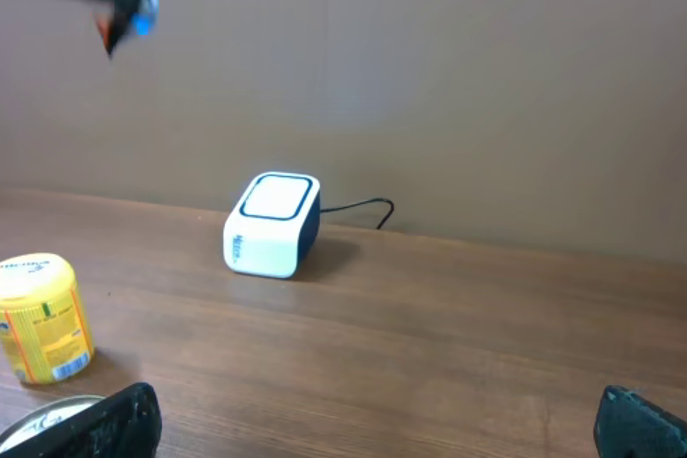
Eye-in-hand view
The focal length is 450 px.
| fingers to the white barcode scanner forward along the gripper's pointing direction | 395 mm |
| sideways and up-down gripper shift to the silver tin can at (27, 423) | left by 220 mm, down by 149 mm |
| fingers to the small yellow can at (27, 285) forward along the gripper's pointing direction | 210 mm |
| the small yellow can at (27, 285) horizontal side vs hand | left |
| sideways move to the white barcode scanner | left by 121 mm |
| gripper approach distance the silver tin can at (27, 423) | 133 mm |
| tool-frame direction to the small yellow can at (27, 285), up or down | down |
